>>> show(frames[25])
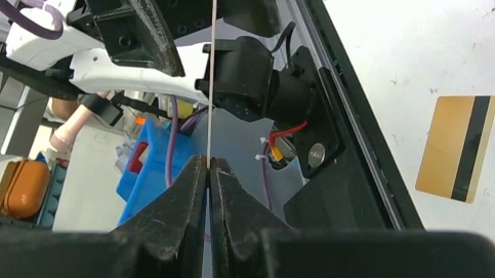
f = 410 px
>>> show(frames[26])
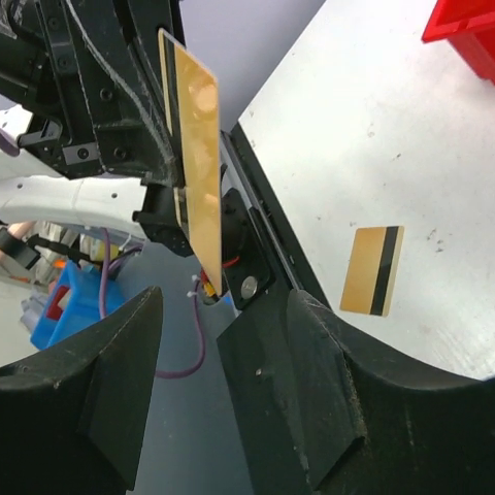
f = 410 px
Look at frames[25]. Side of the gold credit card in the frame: right.
